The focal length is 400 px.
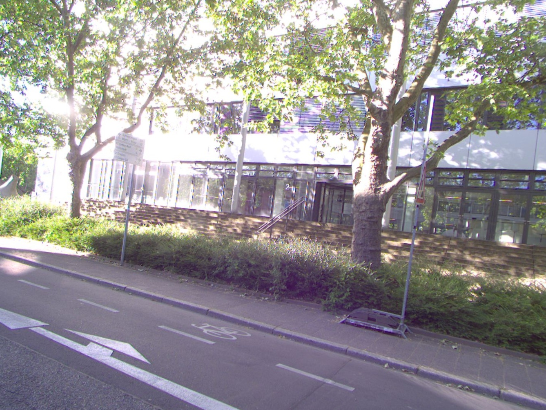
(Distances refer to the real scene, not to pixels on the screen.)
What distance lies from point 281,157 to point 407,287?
56.4 ft

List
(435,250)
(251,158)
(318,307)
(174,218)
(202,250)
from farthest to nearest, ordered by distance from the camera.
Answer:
(251,158) → (174,218) → (435,250) → (202,250) → (318,307)

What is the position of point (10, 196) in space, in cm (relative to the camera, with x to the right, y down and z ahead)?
(-1186, -41, 1739)

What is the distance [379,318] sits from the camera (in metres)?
7.25

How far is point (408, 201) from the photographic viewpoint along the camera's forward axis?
69.8ft

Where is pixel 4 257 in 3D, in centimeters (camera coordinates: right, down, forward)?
(-741, 138, 1052)

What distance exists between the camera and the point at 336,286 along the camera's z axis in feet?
27.4

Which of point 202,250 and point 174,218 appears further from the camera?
point 174,218

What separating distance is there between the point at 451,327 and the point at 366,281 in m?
1.65

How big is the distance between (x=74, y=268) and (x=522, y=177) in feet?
73.6

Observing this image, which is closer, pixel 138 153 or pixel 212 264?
pixel 212 264

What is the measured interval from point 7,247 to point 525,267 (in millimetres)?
16241

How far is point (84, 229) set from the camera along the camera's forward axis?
12.7 metres

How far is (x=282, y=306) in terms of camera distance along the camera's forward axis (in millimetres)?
8418

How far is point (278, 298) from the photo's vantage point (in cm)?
876

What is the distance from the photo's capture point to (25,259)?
402 inches

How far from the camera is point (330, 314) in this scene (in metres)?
8.10

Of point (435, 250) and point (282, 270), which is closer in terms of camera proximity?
point (282, 270)

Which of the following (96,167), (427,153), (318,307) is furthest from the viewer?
(96,167)

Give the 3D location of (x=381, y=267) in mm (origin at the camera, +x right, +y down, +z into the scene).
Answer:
(2342, 1315, 8896)

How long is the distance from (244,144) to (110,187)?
13.6m

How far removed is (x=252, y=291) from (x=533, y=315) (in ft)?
17.6

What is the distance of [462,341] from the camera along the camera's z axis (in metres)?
7.15
